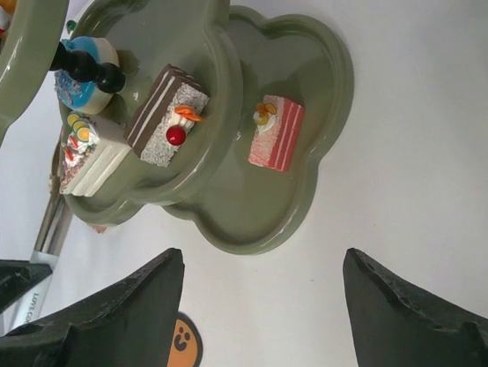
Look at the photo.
- To centre the blue-and-white round toy sweet in view, should the wrist camera pan right or left? Return JSON.
- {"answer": "left"}
- If someone looks at a mirrored copy of this photo, which side, left or right, should they search for the blue-and-white round toy sweet? Return JSON.
- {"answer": "right"}
